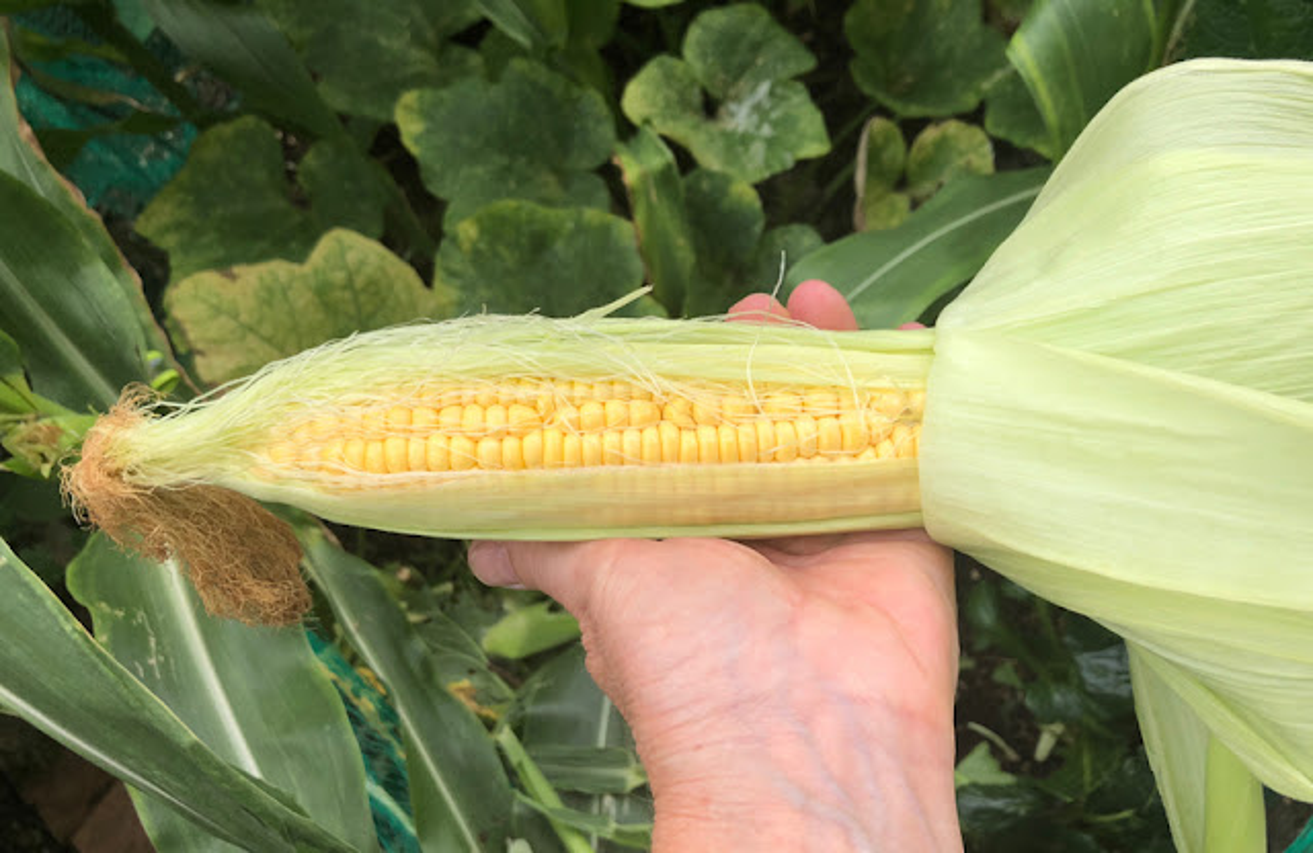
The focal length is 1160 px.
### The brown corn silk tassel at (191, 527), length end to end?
roughly 0.08 m

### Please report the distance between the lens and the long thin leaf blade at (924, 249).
roughly 0.42 m

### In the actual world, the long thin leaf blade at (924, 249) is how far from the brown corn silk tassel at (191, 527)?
roughly 0.26 m

